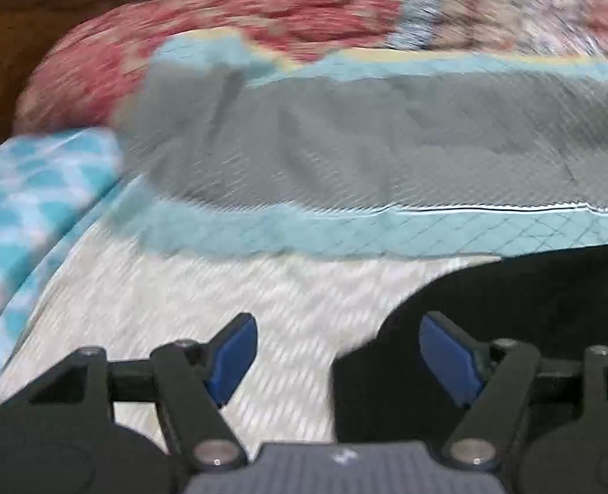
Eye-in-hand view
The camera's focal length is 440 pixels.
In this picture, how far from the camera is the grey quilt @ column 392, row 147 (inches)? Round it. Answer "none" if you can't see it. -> 22
